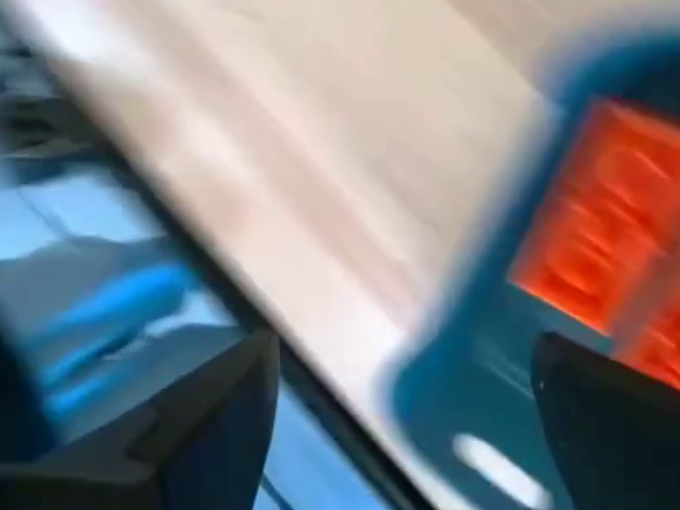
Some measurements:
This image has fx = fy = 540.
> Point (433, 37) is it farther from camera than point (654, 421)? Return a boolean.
true
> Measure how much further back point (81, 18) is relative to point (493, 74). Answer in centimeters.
12.6
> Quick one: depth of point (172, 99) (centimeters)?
27.8
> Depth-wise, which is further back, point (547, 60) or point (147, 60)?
point (147, 60)
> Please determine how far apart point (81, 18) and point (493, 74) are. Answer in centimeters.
24.3
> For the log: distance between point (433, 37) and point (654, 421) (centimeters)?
15.1
